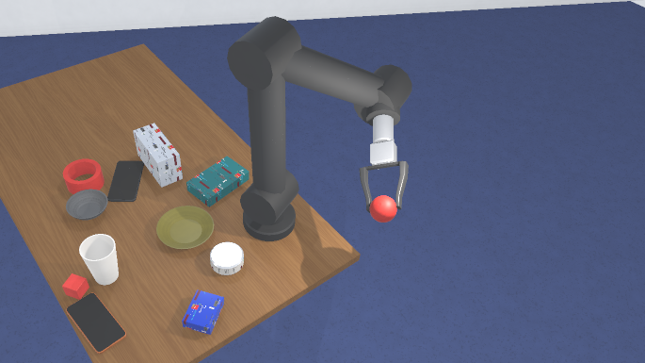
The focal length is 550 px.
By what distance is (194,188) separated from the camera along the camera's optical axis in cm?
151.9

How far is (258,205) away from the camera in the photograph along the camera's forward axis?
137.5 cm

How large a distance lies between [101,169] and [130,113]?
1.018 ft

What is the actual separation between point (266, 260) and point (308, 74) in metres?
0.504

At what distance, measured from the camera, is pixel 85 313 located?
1.243 meters

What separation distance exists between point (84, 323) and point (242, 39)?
2.404 feet

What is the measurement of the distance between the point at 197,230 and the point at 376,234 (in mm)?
1301

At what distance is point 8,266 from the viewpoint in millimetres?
2286

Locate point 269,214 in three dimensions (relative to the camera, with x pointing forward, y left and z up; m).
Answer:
(1.377, 0.134, -0.083)

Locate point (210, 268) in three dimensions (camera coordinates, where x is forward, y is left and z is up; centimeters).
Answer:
(137.5, 28.5, -22.0)

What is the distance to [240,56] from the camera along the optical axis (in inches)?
43.16

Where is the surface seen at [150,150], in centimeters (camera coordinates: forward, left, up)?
(152.0, 48.3, 8.7)

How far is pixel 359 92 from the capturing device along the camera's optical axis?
128.4 cm

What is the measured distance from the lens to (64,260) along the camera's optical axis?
134.9 cm

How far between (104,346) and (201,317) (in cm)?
21.8

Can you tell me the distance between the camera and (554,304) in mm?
2419

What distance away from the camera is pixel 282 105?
3.966 ft

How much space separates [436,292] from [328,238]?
3.578ft
